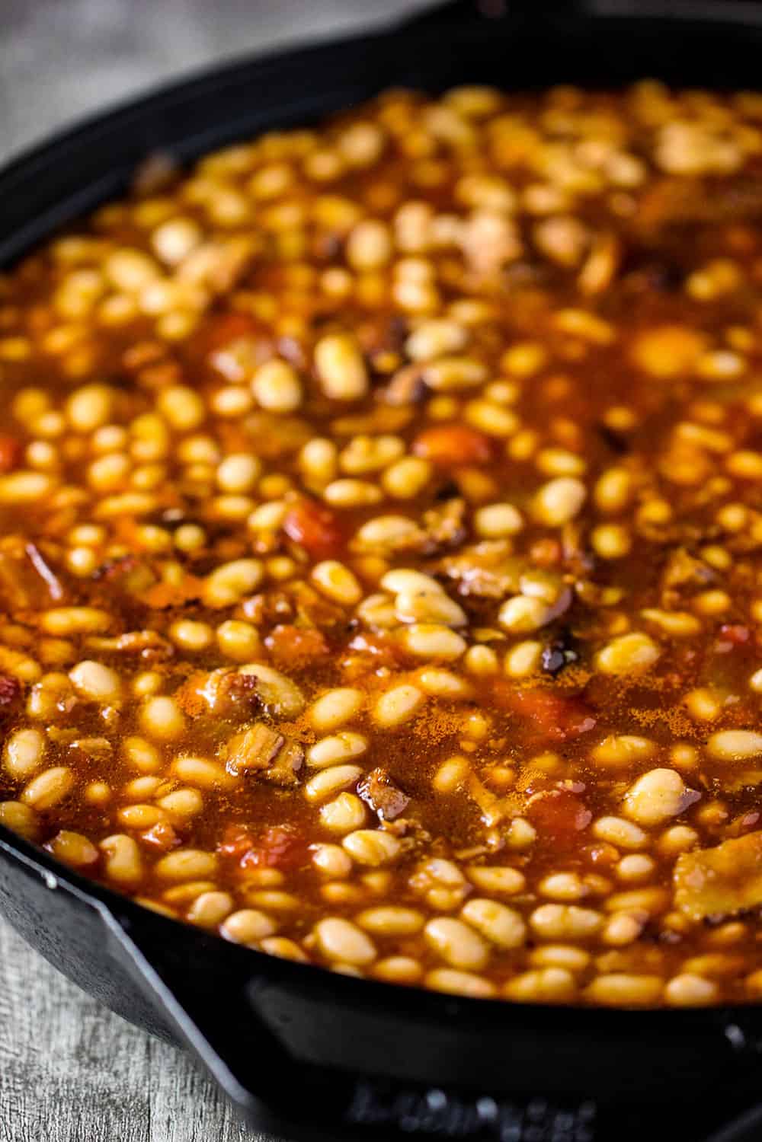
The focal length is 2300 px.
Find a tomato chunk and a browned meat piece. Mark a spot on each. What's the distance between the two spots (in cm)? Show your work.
Tomato chunk: pixel (546, 712), depth ≈ 48.2 cm
Browned meat piece: pixel (135, 644), depth ≈ 49.4 cm
Offset in the image plane ≈ 8.8 cm
Depth offset = 49.4 - 48.2 = 1.2 cm
Distance = sqrt(offset in the image plane^2 + depth offset^2) = sqrt(8.8^2 + 1.2^2) = 8.9 cm
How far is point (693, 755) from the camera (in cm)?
47.5
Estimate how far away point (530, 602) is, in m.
0.499
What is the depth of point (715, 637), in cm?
49.8
